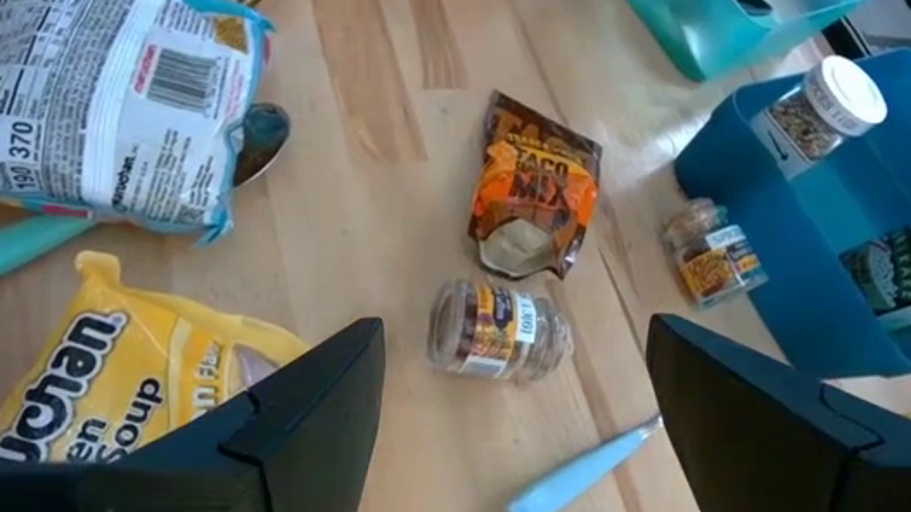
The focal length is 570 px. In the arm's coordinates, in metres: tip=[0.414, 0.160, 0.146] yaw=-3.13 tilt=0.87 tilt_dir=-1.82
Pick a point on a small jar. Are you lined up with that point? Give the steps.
Small jar: pixel (500, 326)
Going straight down, the gripper lands at: (395, 450)
Error right in the image ≈ 0.036 m
Error up in the image ≈ 0.048 m
Image right, in the arm's axes = (cos(yaw), sin(yaw)) = (cos(-3.13), sin(-3.13)) = (-1.000, -0.012)
Image up, in the arm's axes = (-sin(yaw), cos(yaw)) = (0.012, -1.000)
Move = error right * image right + error up * image up = 0.036 * (-1.000, -0.012) + 0.048 * (0.012, -1.000) = (-0.035, -0.048) m
New position = tip + move = (0.414, 0.160) + (-0.035, -0.048) = (0.379, 0.112) m
Length of the move = sqrt((-0.035)^2 + (-0.048)^2) = 0.059 m
Lined up (within 0.02 m)? 0.059 >= 0.02, so no
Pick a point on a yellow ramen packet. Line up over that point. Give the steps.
Yellow ramen packet: pixel (99, 386)
Going straight down, the gripper lands at: (395, 450)
Error right in the image ≈ -0.103 m
Error up in the image ≈ 0.008 m
Image right, in the arm's axes = (cos(yaw), sin(yaw)) = (cos(-3.13), sin(-3.13)) = (-1.000, -0.012)
Image up, in the arm's axes = (-sin(yaw), cos(yaw)) = (0.012, -1.000)
Move = error right * image right + error up * image up = -0.103 * (-1.000, -0.012) + 0.008 * (0.012, -1.000) = (0.103, -0.007) m
New position = tip + move = (0.414, 0.160) + (0.103, -0.007) = (0.517, 0.153) m
Length of the move = sqrt(0.103^2 + (-0.007)^2) = 0.103 m
Already lined up (within 0.02 m)? 0.103 >= 0.02, so no
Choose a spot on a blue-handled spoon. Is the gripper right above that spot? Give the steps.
Blue-handled spoon: pixel (592, 471)
Going straight down, the gripper lands at: (395, 450)
Error right in the image ≈ 0.092 m
Error up in the image ≈ -0.006 m
Image right, in the arm's axes = (cos(yaw), sin(yaw)) = (cos(-3.13), sin(-3.13)) = (-1.000, -0.012)
Image up, in the arm's axes = (-sin(yaw), cos(yaw)) = (0.012, -1.000)
Move = error right * image right + error up * image up = 0.092 * (-1.000, -0.012) + (-0.006) * (0.012, -1.000) = (-0.092, 0.005) m
New position = tip + move = (0.414, 0.160) + (-0.092, 0.005) = (0.322, 0.165) m
Length of the move = sqrt((-0.092)^2 + 0.005^2) = 0.092 m
Lined up (within 0.02 m)? 0.092 >= 0.02, so no
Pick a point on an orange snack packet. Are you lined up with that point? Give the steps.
Orange snack packet: pixel (531, 199)
Going straight down, the gripper lands at: (395, 450)
Error right in the image ≈ 0.058 m
Error up in the image ≈ 0.122 m
Image right, in the arm's axes = (cos(yaw), sin(yaw)) = (cos(-3.13), sin(-3.13)) = (-1.000, -0.012)
Image up, in the arm's axes = (-sin(yaw), cos(yaw)) = (0.012, -1.000)
Move = error right * image right + error up * image up = 0.058 * (-1.000, -0.012) + 0.122 * (0.012, -1.000) = (-0.057, -0.123) m
New position = tip + move = (0.414, 0.160) + (-0.057, -0.123) = (0.357, 0.037) m
Length of the move = sqrt((-0.057)^2 + (-0.123)^2) = 0.136 m
Lined up (within 0.02 m)? 0.136 >= 0.02, so no
